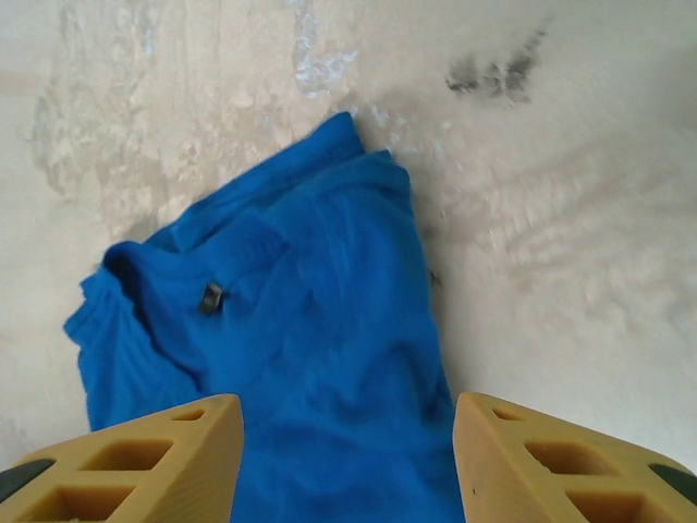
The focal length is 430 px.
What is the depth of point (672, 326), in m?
0.126
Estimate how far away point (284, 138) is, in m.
0.197
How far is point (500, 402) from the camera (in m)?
0.085
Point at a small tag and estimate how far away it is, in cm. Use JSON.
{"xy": [209, 298], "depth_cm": 21.6}
